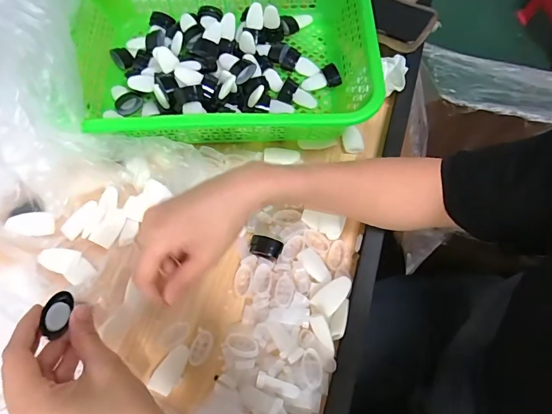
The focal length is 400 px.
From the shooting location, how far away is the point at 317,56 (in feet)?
1.794

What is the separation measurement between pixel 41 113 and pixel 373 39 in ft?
1.170

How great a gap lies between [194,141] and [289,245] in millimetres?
169

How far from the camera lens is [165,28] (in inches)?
22.18

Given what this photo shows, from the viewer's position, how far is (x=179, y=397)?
0.362m

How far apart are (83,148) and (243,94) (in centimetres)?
20.5

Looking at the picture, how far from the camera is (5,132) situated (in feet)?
1.212

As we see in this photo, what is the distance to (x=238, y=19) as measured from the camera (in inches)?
22.88

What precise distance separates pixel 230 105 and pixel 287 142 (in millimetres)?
87

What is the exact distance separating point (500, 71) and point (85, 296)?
0.682m

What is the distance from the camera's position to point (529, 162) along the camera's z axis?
1.078ft

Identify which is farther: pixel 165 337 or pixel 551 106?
pixel 551 106

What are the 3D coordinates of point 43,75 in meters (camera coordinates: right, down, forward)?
(-0.216, -0.122, 0.369)

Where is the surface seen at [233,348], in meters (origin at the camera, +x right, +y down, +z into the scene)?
(-0.041, 0.135, 0.376)

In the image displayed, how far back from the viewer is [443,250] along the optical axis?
20.34 inches

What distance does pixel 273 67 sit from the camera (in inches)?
20.71

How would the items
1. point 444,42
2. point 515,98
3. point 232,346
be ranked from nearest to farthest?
point 232,346
point 515,98
point 444,42

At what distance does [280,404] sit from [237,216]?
0.173m

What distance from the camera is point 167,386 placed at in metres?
0.364

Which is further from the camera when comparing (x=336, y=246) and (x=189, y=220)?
(x=336, y=246)

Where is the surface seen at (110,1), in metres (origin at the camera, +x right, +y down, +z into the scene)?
(-0.224, -0.277, 0.537)

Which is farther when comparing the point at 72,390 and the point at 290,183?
the point at 290,183

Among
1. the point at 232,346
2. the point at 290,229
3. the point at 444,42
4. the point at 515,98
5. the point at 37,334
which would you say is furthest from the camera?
the point at 444,42
